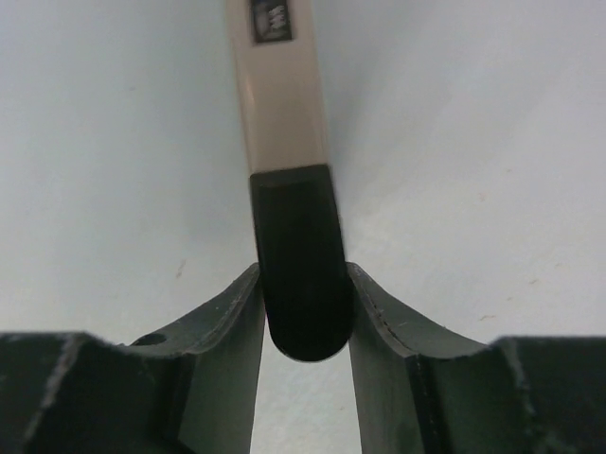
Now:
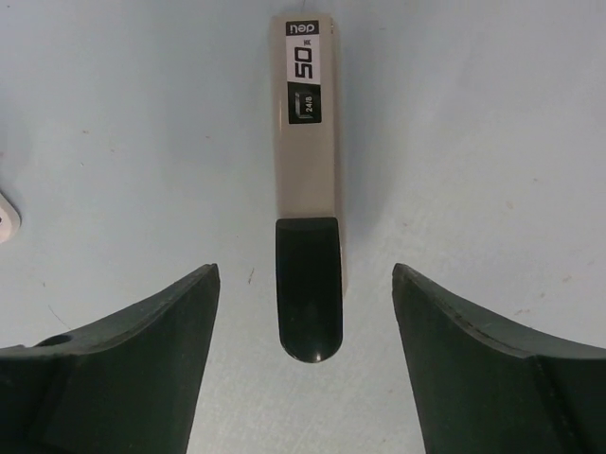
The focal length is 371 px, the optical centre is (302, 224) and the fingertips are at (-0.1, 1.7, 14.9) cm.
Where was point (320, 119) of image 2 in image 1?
[291, 37]
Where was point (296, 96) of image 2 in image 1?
[257, 10]
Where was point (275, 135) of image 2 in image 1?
[234, 62]
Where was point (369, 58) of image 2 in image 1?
out of view
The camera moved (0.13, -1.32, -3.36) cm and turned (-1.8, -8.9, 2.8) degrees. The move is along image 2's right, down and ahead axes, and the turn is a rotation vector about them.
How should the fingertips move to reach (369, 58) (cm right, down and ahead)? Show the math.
Match in image 1: out of view, so can't triangulate
Depth by eye ≈ 18.0 cm
Right of the camera = (x − centre x) × depth / focal length = (369 − 302) × 18.0 / 371 = 3.3 cm
Down from the camera = (y − centre y) × depth / focal length = (58 − 224) × 18.0 / 371 = -8.1 cm
From the fingertips = (right, down, depth) − fingertips = (3.3, -8.1, 18.0) − (-0.1, 1.7, 14.9) = (3.4, -9.8, 3.1) cm
Is that point where the fingertips would close? no
